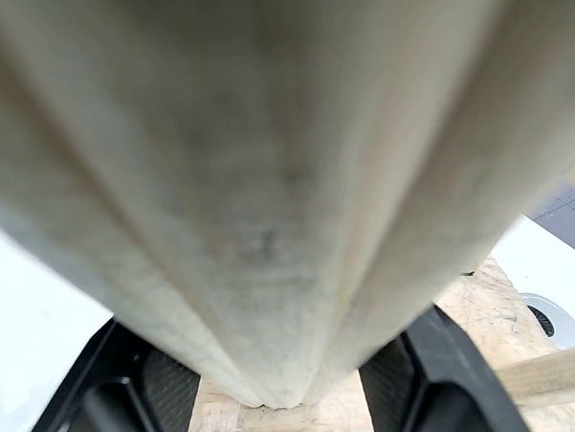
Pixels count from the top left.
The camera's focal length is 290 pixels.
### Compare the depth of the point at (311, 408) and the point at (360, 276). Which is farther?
The point at (311, 408)

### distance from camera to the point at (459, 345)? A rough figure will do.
~6 cm

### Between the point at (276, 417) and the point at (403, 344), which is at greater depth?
The point at (276, 417)

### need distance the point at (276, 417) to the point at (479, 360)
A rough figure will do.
~7 cm

